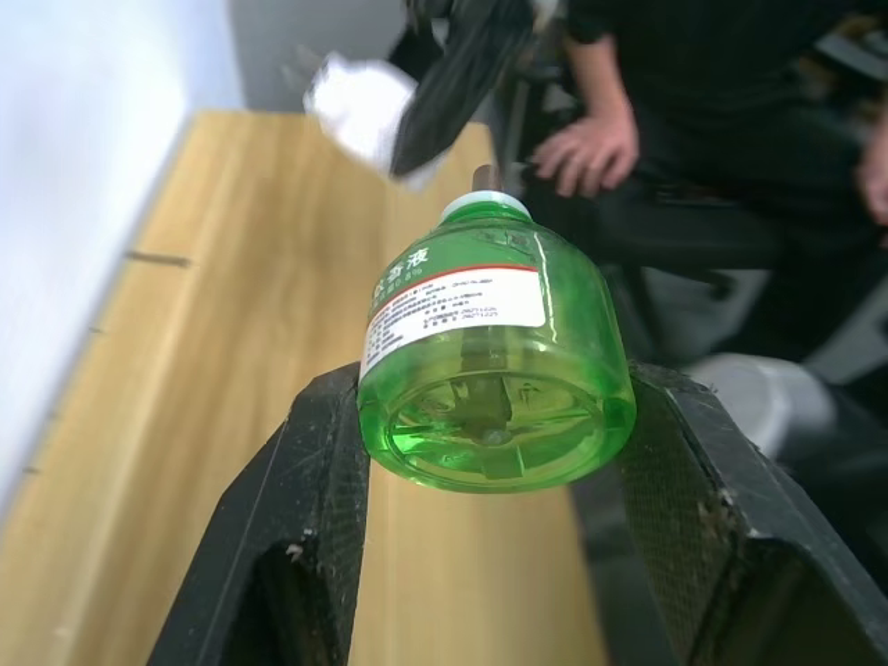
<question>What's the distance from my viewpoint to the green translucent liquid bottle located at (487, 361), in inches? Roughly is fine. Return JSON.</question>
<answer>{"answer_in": 3}</answer>
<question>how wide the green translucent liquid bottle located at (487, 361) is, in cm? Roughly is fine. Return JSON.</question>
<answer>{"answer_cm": 4}</answer>
